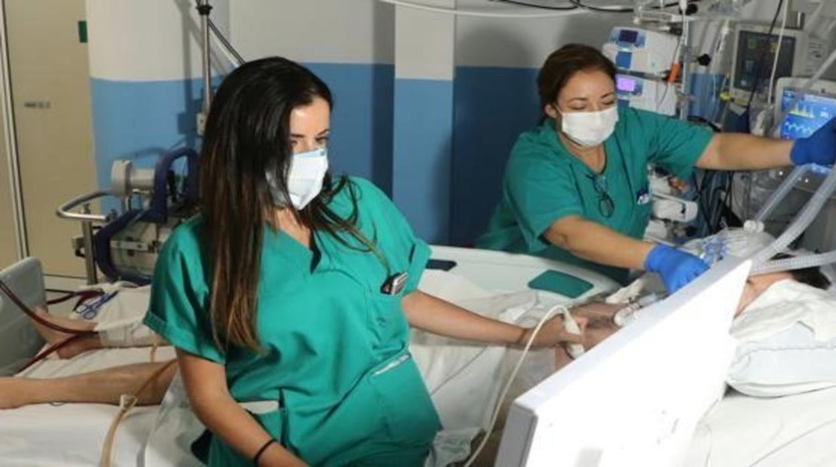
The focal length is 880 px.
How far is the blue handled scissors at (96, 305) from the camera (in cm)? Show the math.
Edge pixels: (115, 290), (87, 319)
Physical span across the view ≈ 10.4 cm
Span in the image = √((115 − 87)² + (319 − 290)²) = 40 px
Depth = focal length × physical span ÷ span in the image = 880 × 10.4 ÷ 40 = 228.8 cm
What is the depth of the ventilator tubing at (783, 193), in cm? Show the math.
Edge pixels: (803, 166), (756, 221)
Physical span across the view ≈ 16.5 cm
Span in the image = √((803 − 756)² + (221 − 166)²) = 72 px
Depth = focal length × physical span ÷ span in the image = 880 × 16.5 ÷ 72 = 201.7 cm
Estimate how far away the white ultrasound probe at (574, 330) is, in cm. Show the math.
Edge pixels: (566, 307), (577, 357)
Physical span across the view ≈ 9.0 cm
Span in the image = √((577 − 566)² + (357 − 307)²) = 51 px
Depth = focal length × physical span ÷ span in the image = 880 × 9.0 ÷ 51 = 155.3 cm
